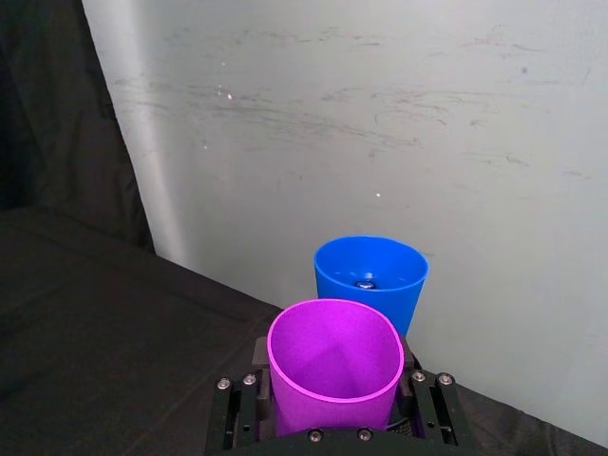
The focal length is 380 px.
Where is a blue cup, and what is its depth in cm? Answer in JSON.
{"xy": [376, 271], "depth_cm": 23.7}
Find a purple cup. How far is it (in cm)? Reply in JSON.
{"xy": [334, 349], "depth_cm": 15.6}
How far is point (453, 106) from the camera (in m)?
0.53
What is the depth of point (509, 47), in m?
0.47
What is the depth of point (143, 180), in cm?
97.6
